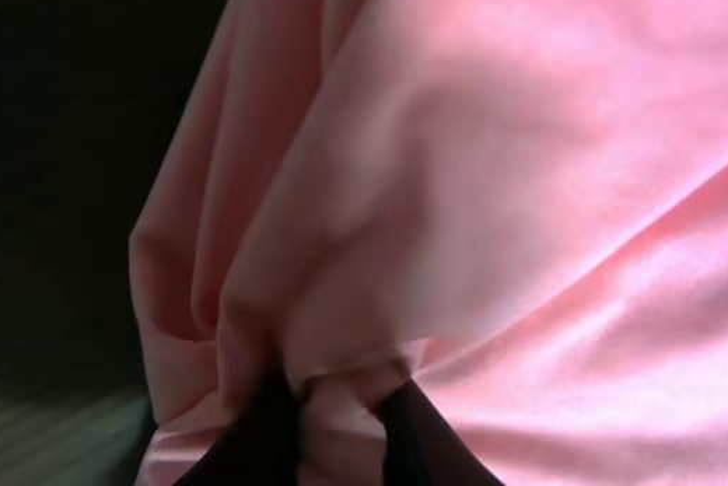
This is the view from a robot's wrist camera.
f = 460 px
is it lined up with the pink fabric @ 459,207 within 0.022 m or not No.
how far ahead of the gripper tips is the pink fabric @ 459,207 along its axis 0.7 cm.
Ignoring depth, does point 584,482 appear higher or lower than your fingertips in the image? Lower.
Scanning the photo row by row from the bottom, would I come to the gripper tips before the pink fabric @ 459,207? Yes.
